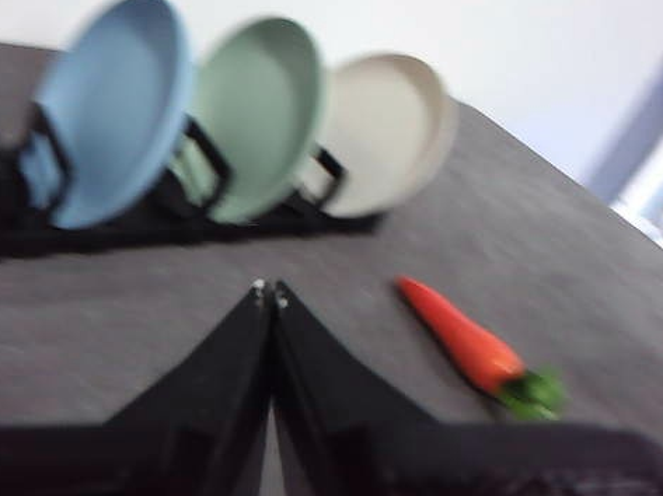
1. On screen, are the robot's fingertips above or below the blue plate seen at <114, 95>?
below
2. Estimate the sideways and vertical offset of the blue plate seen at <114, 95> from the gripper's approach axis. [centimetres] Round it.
left by 13 and down by 5
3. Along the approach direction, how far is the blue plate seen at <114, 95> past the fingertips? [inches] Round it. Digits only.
16
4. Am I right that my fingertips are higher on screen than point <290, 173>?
no
